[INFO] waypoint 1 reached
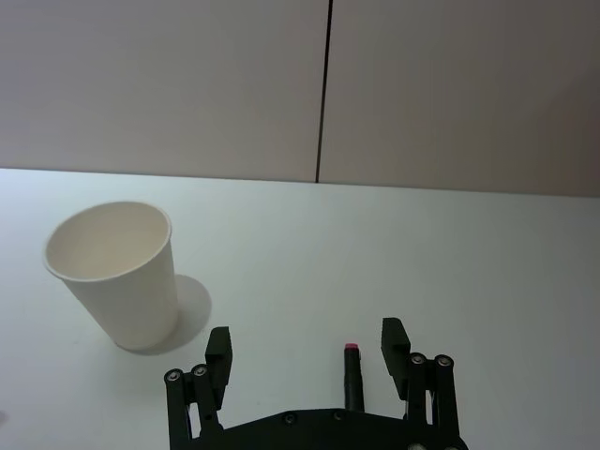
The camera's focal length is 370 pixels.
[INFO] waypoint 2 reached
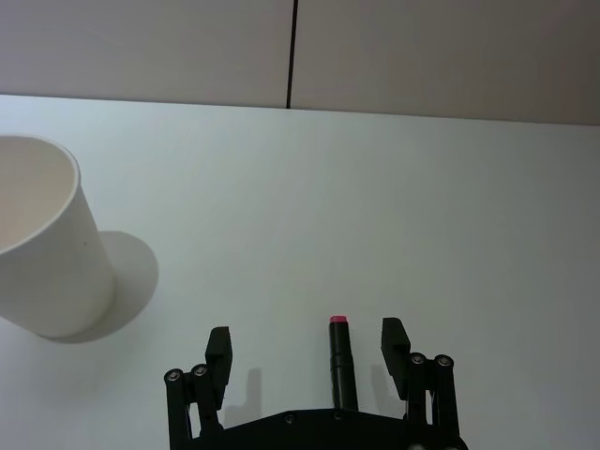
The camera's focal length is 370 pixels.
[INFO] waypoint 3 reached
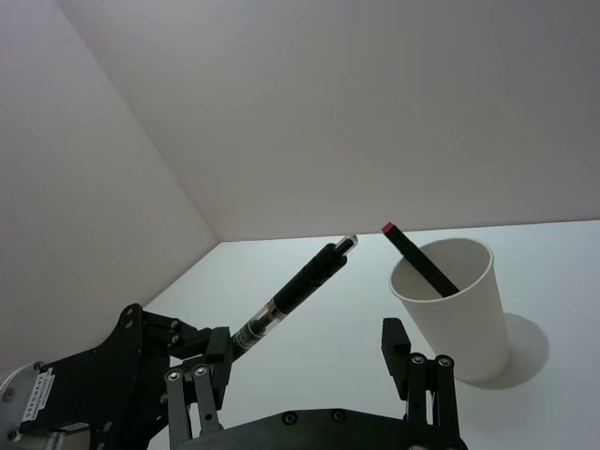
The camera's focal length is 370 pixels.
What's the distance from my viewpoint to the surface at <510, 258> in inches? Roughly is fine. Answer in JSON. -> {"estimate_in": 17}
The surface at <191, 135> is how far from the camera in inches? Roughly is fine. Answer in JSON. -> {"estimate_in": 32}
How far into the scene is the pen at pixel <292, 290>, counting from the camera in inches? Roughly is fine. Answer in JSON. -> {"estimate_in": 7}
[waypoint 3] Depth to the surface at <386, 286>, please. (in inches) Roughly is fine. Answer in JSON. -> {"estimate_in": 20}
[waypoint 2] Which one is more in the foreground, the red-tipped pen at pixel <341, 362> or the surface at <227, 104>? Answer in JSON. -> {"estimate": "red-tipped pen at pixel <341, 362>"}
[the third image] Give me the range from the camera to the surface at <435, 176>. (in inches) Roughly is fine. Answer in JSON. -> {"estimate_in": 21}
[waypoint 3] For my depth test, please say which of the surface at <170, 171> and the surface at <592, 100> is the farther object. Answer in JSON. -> {"estimate": "surface at <170, 171>"}
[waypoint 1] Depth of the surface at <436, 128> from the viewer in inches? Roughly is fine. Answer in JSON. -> {"estimate_in": 18}
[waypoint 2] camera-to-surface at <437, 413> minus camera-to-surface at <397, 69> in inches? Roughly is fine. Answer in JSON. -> {"estimate_in": -10}
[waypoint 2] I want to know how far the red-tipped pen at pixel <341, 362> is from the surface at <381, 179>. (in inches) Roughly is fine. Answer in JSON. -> {"estimate_in": 8}
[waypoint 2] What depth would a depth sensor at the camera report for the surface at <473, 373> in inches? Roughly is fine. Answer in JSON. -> {"estimate_in": 11}
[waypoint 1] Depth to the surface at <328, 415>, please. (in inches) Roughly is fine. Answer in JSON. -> {"estimate_in": 4}
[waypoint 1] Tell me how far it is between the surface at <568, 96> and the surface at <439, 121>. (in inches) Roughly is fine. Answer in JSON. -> {"estimate_in": 5}
